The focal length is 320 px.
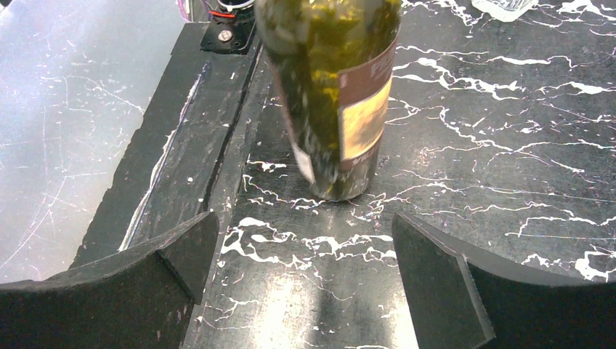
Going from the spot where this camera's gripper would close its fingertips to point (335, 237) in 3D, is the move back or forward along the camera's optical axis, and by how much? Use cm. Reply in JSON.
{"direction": "forward", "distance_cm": 14.8}

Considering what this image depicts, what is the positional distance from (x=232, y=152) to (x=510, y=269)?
322mm

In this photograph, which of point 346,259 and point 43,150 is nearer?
point 346,259

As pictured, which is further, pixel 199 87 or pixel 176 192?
pixel 199 87

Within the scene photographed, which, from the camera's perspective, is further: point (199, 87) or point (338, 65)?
point (199, 87)

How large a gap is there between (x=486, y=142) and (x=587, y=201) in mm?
97

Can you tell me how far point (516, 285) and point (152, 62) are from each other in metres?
0.493

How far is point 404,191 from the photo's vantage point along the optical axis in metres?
0.306

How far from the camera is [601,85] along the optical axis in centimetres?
32.4

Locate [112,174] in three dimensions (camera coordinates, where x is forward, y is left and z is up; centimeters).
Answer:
(36.4, 22.9, 0.3)

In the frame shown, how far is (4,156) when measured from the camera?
0.402 metres

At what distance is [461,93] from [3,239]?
20.96 inches

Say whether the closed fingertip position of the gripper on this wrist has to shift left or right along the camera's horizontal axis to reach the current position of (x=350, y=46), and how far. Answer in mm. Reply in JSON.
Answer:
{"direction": "right", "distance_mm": 22}

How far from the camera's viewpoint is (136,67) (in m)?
0.439

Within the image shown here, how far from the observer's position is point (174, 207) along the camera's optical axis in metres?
0.338

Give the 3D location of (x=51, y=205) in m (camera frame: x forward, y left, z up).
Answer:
(0.358, 0.296, -0.032)

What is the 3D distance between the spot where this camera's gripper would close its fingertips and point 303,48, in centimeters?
8.1

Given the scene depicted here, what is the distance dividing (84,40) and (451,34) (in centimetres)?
53.6

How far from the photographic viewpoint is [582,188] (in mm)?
283

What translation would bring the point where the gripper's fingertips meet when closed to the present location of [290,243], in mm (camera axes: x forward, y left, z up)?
(152, 16, -43)

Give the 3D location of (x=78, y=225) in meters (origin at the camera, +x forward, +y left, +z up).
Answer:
(0.341, 0.252, -0.053)

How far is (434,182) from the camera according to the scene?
1.002 ft

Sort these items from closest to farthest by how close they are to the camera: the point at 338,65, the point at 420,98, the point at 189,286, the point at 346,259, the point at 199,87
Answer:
the point at 189,286
the point at 338,65
the point at 346,259
the point at 420,98
the point at 199,87

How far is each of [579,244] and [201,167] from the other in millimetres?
369

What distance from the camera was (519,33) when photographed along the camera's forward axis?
0.368m

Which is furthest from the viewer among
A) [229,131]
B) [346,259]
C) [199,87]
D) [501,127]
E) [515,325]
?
[199,87]

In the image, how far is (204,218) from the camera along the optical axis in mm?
131
